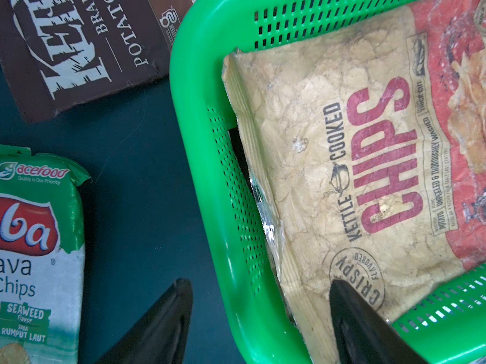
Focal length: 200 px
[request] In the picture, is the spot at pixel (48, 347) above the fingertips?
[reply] No
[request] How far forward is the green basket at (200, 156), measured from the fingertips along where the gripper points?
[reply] 55 millimetres
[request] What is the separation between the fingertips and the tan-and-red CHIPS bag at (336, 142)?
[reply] 107 millimetres
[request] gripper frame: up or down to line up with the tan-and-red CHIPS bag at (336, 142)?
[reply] Up
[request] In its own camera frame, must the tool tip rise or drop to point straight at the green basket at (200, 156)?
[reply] Up
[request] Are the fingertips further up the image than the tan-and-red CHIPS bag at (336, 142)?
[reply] No
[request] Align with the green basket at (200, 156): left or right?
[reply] Left
